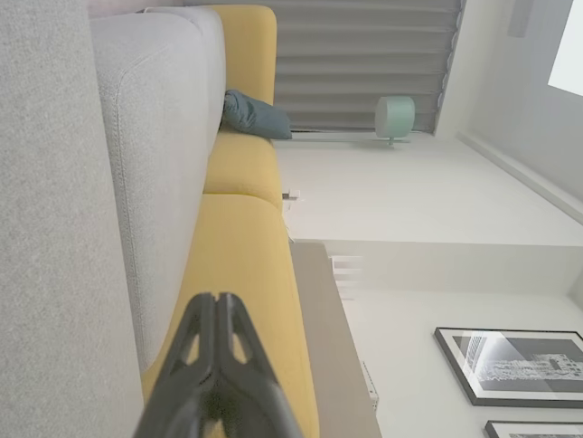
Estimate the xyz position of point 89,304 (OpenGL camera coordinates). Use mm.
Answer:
(-152, -64, -312)

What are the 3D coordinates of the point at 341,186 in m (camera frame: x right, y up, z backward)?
(0.287, 0.187, -2.786)

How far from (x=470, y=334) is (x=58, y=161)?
2003mm

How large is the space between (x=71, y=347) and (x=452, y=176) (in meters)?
3.080

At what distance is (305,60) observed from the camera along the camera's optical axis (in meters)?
3.677

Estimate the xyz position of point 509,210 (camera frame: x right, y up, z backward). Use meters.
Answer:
(1.170, 0.037, -2.645)

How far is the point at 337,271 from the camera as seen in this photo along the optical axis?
2.212 metres

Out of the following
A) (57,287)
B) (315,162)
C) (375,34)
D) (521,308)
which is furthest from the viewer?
(375,34)

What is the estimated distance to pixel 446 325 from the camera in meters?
2.077

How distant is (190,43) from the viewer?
1.181 meters

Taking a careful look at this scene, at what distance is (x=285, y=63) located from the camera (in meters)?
3.669

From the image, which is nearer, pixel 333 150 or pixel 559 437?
pixel 559 437

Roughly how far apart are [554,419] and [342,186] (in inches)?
63.14

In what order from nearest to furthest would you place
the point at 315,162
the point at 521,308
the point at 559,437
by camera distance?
the point at 559,437 → the point at 521,308 → the point at 315,162

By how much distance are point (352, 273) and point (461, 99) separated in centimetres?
230.9

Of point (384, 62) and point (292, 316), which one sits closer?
point (292, 316)

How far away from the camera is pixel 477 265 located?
7.511 ft

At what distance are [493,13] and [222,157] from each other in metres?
2.644

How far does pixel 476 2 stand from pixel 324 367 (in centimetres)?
324.9

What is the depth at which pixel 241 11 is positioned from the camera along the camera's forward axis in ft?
8.725

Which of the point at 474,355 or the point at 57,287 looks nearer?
the point at 57,287

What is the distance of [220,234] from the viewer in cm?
142.7

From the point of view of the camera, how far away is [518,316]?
2.197 metres
